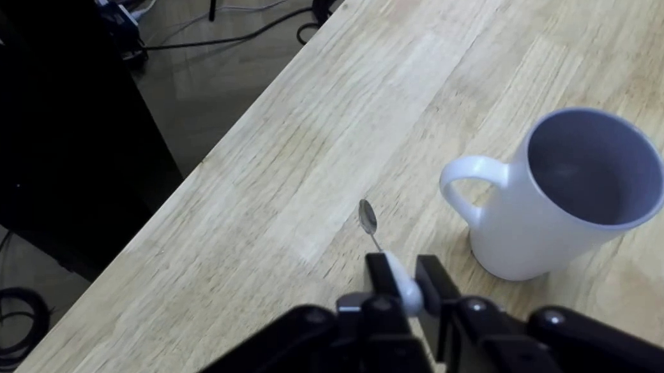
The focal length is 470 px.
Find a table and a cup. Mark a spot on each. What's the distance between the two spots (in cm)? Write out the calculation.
Table: at (292, 210), depth ≈ 40.1 cm
Cup: at (541, 219), depth ≈ 27.8 cm
Gap in the image plane ≈ 15.5 cm
Depth gap = 40.1 - 27.8 = 12.3 cm
Straight-line distance = √(gap in the image plane² + depth gap²) = √(15.5² + 12.3²) = 19.8 cm
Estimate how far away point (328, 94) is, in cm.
44.8
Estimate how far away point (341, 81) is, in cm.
45.4
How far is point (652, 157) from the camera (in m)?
0.265
